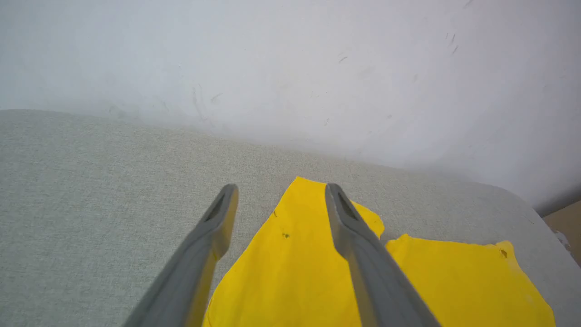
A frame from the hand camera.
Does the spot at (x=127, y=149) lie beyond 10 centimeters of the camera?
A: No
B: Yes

B

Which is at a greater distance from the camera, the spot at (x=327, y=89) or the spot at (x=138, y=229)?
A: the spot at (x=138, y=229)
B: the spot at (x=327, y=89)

B

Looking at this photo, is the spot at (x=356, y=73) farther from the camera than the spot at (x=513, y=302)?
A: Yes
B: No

A

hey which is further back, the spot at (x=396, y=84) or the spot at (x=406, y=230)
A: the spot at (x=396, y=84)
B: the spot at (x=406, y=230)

A

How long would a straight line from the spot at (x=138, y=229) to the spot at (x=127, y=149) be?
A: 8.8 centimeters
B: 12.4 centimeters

B

